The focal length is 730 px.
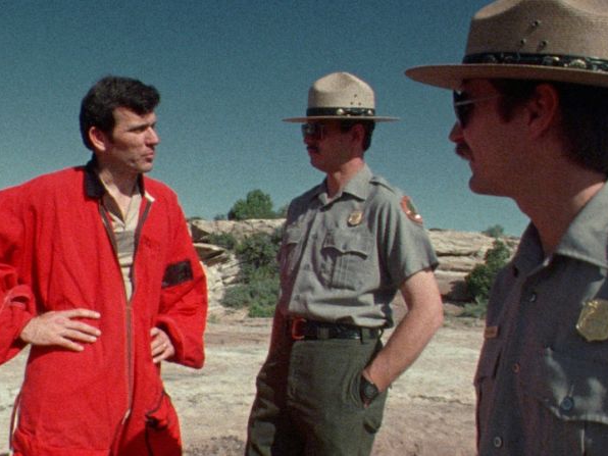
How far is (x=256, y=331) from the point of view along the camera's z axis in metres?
12.5

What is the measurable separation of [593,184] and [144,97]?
2268mm

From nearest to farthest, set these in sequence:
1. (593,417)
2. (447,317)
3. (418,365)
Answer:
(593,417), (418,365), (447,317)

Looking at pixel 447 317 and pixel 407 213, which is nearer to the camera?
pixel 407 213

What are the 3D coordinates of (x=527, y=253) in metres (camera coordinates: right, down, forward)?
(0.50, 0.06, 1.64)

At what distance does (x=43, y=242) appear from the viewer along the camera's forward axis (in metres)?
2.85

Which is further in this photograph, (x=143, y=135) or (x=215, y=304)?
(x=215, y=304)

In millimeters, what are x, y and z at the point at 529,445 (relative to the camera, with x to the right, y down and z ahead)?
(453, 436, 1469)

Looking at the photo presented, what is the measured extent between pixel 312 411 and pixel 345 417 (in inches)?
5.6

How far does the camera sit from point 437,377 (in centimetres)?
799

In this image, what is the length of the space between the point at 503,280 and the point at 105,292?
1634 millimetres

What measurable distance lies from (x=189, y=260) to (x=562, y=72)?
2.20 meters

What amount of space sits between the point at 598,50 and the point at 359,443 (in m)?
2.04

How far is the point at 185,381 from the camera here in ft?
23.9

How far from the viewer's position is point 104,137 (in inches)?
125

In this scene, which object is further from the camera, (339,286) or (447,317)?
(447,317)

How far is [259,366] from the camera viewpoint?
8298 millimetres

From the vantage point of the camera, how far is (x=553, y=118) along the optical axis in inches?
59.6

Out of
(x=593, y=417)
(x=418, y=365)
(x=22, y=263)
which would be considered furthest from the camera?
(x=418, y=365)

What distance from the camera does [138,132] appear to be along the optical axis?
10.5 ft

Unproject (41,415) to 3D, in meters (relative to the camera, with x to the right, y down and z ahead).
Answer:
(-0.98, 0.70, 2.74)

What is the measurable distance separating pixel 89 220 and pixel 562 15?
2.01 metres

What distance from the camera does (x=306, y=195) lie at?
11.8ft
